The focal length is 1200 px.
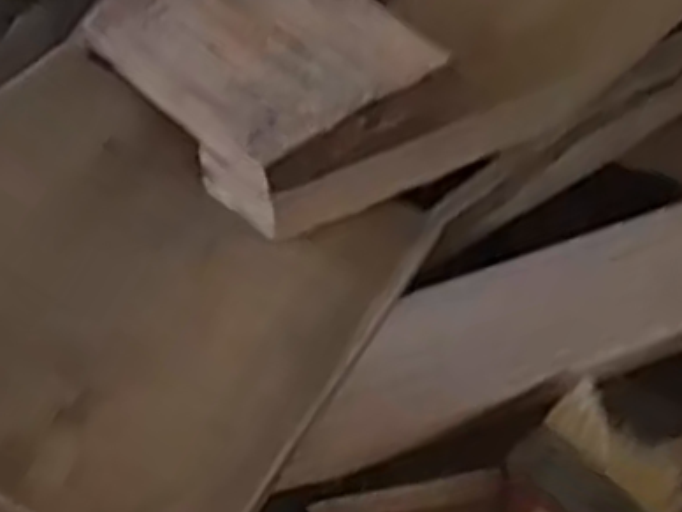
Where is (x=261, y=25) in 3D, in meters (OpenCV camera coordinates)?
(-0.045, -0.128, 0.672)

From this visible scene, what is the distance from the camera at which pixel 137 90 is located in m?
0.674

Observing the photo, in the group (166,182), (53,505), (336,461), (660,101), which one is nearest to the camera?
(53,505)

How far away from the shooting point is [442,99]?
0.598m

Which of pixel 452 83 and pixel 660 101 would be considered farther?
pixel 660 101

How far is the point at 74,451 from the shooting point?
1.800ft

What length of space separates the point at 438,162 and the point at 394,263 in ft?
0.209

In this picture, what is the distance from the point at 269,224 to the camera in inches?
24.28

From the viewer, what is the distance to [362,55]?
638 mm

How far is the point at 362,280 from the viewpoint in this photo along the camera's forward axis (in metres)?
0.612

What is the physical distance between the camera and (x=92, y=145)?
0.656m

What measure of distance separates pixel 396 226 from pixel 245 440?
5.84 inches

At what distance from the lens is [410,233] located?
629 mm

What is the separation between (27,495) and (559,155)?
355mm

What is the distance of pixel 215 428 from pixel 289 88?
0.595ft

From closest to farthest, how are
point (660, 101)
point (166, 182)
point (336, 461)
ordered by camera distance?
point (336, 461) < point (166, 182) < point (660, 101)

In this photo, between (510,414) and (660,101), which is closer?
(510,414)

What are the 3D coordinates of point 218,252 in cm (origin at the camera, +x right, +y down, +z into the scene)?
(-6.4, -0.2, 62.2)

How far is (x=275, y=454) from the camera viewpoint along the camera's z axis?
552mm

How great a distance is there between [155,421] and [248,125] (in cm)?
15.2

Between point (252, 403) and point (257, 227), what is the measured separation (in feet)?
0.330

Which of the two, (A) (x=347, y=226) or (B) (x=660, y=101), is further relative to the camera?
(B) (x=660, y=101)

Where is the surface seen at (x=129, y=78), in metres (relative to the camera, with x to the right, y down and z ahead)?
(-0.120, -0.100, 0.679)
